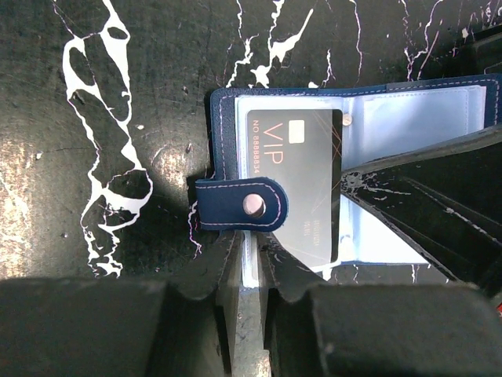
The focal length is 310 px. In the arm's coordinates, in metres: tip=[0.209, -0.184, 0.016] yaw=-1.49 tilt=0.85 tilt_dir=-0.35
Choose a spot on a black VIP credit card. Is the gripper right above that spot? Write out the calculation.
Black VIP credit card: at (293, 144)
Where the gripper would land: (247, 230)
Gap right in the picture ≈ 0.022 m
Gap up in the picture ≈ 0.042 m
Picture right, in the arm's axes = (cos(yaw), sin(yaw)) = (cos(-1.49), sin(-1.49)) = (0.081, -0.997)
Picture up, in the arm's axes = (-sin(yaw), cos(yaw)) = (0.997, 0.081)
Move = gap right × picture right + gap up × picture up = 0.022 × (0.081, -0.997) + 0.042 × (0.997, 0.081) = (0.044, -0.019) m
Goal = tip + move = (0.209, -0.184) + (0.044, -0.019) = (0.253, -0.203) m
Distance to move = √(0.044² + (-0.019)²) = 0.048 m
Lined up (within 0.02 m)? 0.048 ≥ 0.02, so no
